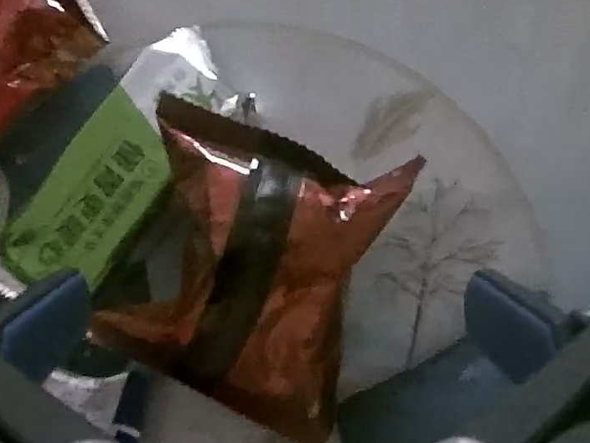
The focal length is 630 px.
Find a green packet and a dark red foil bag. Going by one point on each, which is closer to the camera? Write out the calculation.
Green packet: pixel (105, 182), depth: about 21.8 cm
Dark red foil bag: pixel (282, 227), depth: about 16.7 cm
Compare the depths: 16.7 < 21.8
Closer: dark red foil bag
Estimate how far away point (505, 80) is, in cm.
22.0
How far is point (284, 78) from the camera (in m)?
0.24
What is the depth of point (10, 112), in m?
0.24
